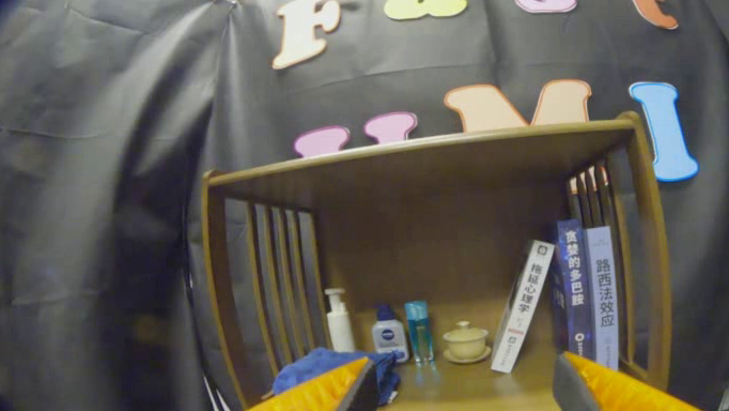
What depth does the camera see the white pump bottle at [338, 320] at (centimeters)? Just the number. 63.1
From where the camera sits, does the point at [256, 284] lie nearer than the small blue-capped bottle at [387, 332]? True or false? True
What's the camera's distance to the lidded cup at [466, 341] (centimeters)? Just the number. 52.8
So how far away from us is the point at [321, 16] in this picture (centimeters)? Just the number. 93.7
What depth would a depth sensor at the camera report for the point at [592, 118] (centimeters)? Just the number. 65.7
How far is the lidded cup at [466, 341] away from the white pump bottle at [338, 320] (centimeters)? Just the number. 24.4
